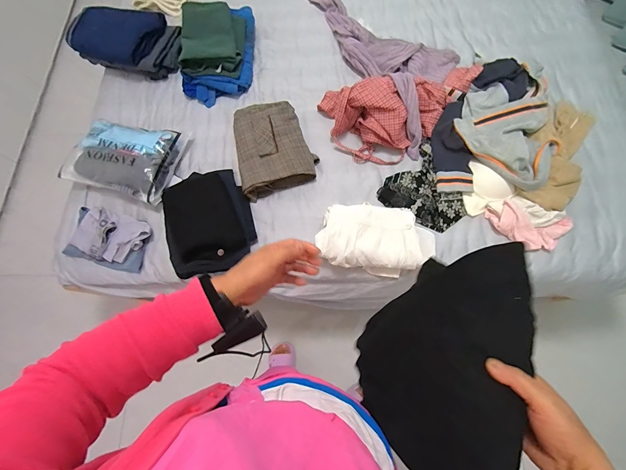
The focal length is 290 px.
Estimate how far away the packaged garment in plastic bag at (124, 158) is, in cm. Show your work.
Opposite edges: (75, 146), (173, 175)
Physical size ≈ 30.4 cm
Apparent size = sqrt((173 - 75)^2 + (175 - 146)^2) = 102 px
Distance = focal length * physical size / apparent size = 290 * 30.4 / 102 = 86.4 cm
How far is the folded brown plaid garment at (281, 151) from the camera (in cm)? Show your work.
Opposite edges: (255, 104), (286, 189)
Physical size ≈ 26.9 cm
Apparent size = sqrt((286 - 255)^2 + (189 - 104)^2) = 90 px
Distance = focal length * physical size / apparent size = 290 * 26.9 / 90 = 86.7 cm
